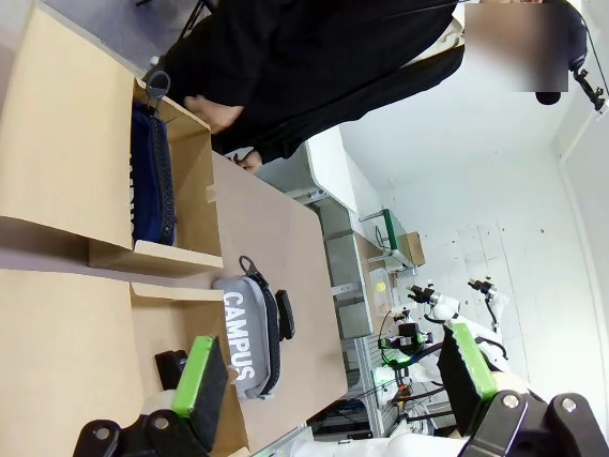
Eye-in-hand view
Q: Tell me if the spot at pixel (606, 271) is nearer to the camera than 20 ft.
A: Yes
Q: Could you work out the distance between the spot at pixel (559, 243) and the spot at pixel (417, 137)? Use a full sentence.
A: Measured point to point, the spot at pixel (559, 243) and the spot at pixel (417, 137) are 5.2 ft apart.
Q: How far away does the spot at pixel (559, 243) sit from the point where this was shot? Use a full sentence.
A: Relative to the camera, the spot at pixel (559, 243) sits at a depth of 9.6 ft.
